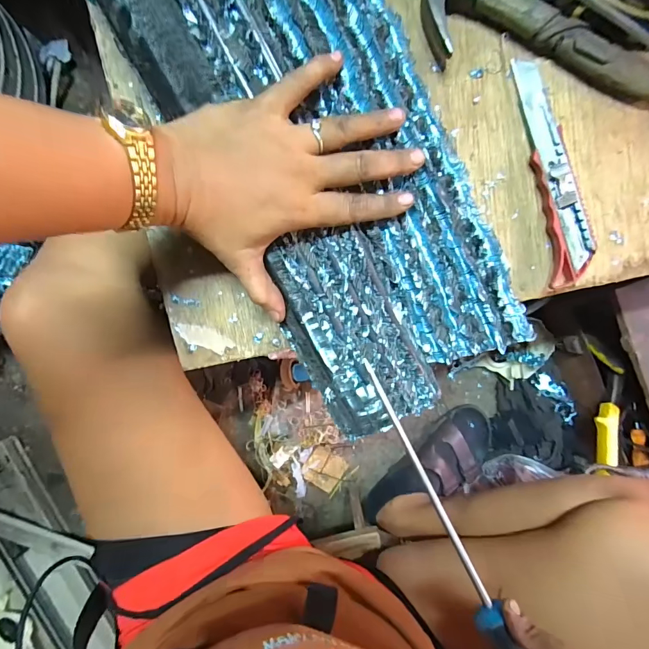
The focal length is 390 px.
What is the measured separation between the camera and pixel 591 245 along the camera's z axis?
0.974ft

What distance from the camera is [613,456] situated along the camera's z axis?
1.602 ft

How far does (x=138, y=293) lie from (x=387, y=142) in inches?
10.73

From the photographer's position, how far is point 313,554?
36.0cm

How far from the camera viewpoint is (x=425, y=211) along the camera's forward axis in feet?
0.921

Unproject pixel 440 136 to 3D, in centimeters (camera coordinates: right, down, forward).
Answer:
(8.3, -13.4, 27.8)

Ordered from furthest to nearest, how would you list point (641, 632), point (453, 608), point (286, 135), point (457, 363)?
1. point (457, 363)
2. point (453, 608)
3. point (641, 632)
4. point (286, 135)

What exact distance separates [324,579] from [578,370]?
46.8 cm

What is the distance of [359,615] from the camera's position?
0.330 meters

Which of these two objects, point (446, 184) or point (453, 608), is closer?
point (446, 184)

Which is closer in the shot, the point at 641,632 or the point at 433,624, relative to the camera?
the point at 641,632

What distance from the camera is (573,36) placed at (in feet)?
0.928

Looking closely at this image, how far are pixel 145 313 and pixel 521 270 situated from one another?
1.145ft

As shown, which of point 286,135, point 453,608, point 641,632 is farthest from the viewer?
point 453,608

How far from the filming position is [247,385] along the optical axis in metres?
0.652

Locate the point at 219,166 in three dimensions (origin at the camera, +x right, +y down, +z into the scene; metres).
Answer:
(-0.061, -0.092, 0.234)

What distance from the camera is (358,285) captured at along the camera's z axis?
29.0 cm

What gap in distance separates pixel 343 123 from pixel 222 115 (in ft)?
0.241

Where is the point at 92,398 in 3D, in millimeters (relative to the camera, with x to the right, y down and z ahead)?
(-215, 70, 365)

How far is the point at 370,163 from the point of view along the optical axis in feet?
0.828

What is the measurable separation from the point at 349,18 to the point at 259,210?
13.9cm

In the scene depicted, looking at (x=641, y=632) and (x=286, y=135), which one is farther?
(x=641, y=632)

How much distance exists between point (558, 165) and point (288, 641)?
14.45 inches
